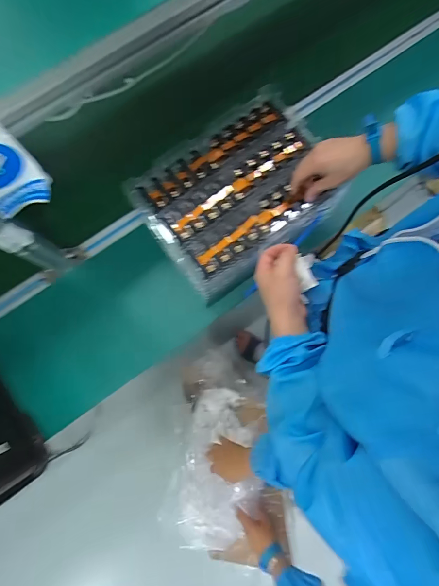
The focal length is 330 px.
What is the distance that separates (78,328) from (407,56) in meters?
1.06

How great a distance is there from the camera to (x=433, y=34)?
2.762 ft

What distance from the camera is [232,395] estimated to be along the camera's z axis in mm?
1012

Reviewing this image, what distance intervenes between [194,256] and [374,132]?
375 millimetres

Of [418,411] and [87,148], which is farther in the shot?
[87,148]

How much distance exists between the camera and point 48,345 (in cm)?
76.8

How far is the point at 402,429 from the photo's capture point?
9.20 inches

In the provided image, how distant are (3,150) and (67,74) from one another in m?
0.14

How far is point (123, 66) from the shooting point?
0.48 m

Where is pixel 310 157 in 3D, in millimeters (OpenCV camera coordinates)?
(164, -244, 596)

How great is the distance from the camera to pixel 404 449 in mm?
224

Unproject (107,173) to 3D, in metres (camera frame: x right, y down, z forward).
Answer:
(-0.294, -0.313, 0.869)

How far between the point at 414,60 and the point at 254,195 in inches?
23.76

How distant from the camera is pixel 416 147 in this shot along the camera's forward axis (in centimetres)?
49.5

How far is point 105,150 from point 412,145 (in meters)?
0.65

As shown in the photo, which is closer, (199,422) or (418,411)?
(418,411)

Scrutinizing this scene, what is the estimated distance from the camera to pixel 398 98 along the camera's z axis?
33.43 inches

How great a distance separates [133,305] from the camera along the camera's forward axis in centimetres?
78.1

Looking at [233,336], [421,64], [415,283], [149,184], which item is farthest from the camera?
[233,336]

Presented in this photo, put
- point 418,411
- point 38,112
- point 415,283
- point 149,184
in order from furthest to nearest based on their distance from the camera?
point 149,184 > point 38,112 > point 415,283 > point 418,411

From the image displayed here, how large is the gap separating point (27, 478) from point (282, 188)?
794mm

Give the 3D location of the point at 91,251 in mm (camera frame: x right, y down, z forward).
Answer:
(-322, -104, 828)

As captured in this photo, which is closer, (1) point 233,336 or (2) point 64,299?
(2) point 64,299
